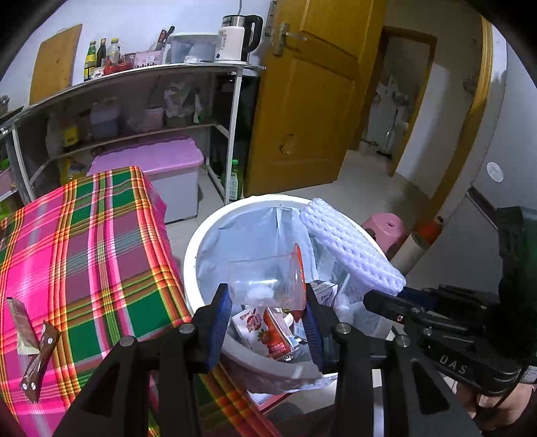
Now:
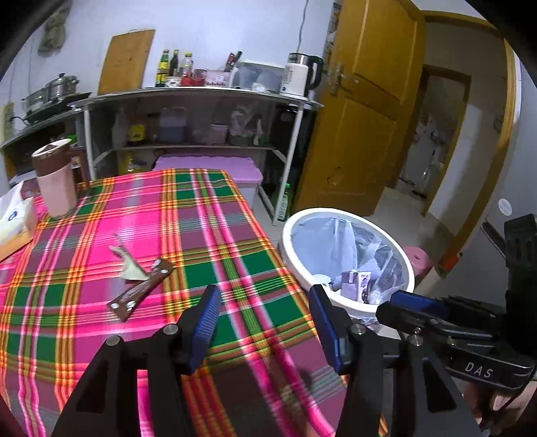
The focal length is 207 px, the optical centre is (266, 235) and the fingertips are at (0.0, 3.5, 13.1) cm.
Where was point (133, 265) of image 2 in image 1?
[25, 334]
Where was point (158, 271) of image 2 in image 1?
[45, 342]
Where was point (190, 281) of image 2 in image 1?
[74, 351]
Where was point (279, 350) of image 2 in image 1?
out of view
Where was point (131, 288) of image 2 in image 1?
[29, 366]
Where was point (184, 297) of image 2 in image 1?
[72, 375]
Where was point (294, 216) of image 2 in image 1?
[213, 216]
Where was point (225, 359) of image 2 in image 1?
out of view
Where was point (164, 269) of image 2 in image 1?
[50, 338]
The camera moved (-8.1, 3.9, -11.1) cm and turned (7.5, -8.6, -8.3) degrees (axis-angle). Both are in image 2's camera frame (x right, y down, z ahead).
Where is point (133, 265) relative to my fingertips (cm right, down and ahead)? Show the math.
Same point in image 1: (25, 334)
Lens distortion: too large to triangulate
Depth by eye ≈ 19.8 cm
Right of the camera ≈ -15.1 cm
Down from the camera ≈ 3.4 cm
Offset = (right, down, depth) - fingertips = (-15.1, 3.4, 19.8) - (0.0, 3.5, 13.1) = (-15.1, -0.1, 6.7) cm
Is that point where the fingertips would close? no
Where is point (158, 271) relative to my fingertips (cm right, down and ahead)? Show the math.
Same point in image 1: (45, 342)
Lens distortion: too large to triangulate
Depth by eye ≈ 21.3 cm
Right of the camera ≈ -12.5 cm
Down from the camera ≈ 4.2 cm
Offset = (right, down, depth) - fingertips = (-12.5, 4.2, 21.3) - (0.0, 3.5, 13.1) = (-12.5, 0.7, 8.2) cm
Is that point where the fingertips would close? no
